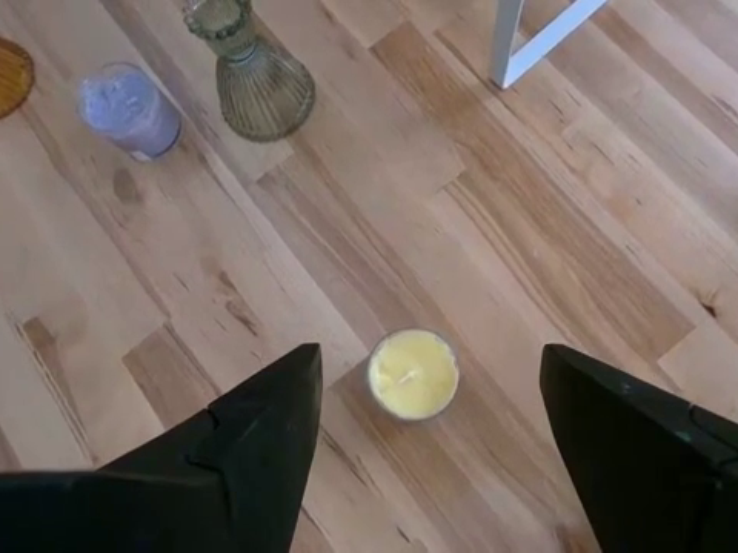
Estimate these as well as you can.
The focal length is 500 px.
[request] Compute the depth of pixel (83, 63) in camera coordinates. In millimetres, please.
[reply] I'd estimate 392 mm.
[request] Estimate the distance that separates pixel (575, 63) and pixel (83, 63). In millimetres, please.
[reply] Approximately 368 mm.
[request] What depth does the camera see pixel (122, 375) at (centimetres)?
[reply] It's roughly 33.3 cm from the lens.
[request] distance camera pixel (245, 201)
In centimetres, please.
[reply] Close to 34.9 cm.
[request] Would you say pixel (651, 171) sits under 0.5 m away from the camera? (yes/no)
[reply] Yes.
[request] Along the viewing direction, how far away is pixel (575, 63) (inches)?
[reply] It's 13.4 in away.
